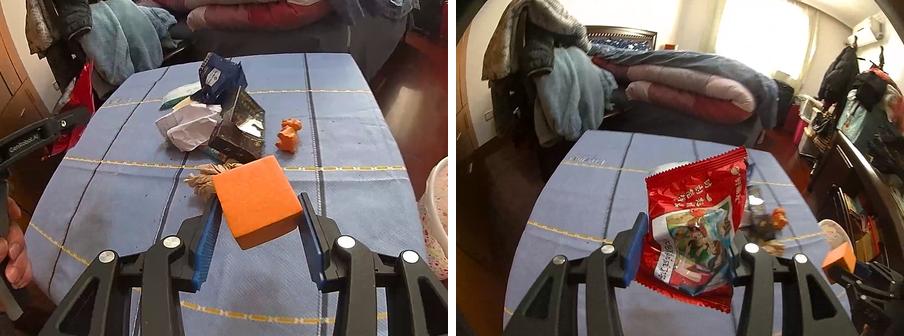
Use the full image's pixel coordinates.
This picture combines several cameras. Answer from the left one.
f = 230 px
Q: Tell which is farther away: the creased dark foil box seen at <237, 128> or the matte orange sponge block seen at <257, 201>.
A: The creased dark foil box.
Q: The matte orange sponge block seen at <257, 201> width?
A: Roughly 34mm.
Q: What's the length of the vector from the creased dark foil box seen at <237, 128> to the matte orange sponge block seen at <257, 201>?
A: Roughly 154mm.
